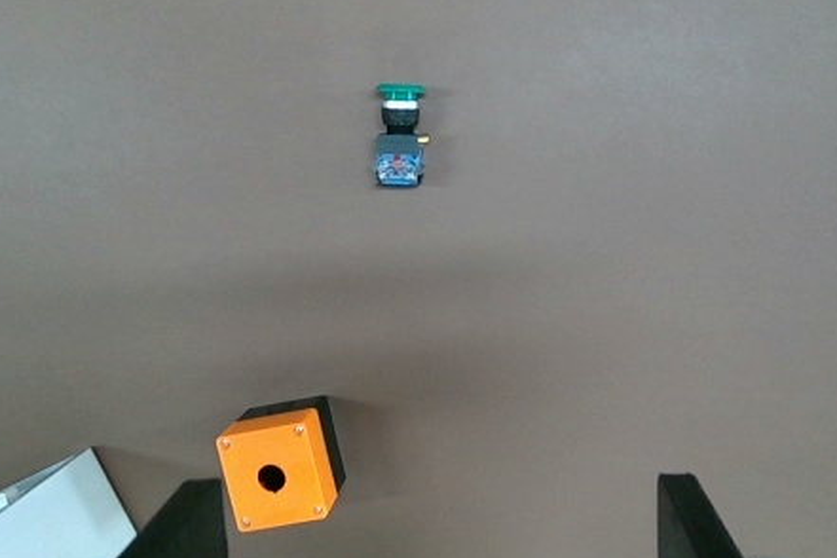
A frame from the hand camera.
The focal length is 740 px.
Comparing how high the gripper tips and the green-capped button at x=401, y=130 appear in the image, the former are lower.
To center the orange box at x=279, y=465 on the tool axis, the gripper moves 5.7 in to the left and 6.7 in down.
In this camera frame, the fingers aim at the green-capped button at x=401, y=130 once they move up.
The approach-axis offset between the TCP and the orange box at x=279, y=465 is 14.8 in.
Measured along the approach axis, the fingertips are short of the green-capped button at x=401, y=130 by 16.5 in.
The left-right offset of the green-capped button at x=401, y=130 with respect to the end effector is 2.1 in to the left.
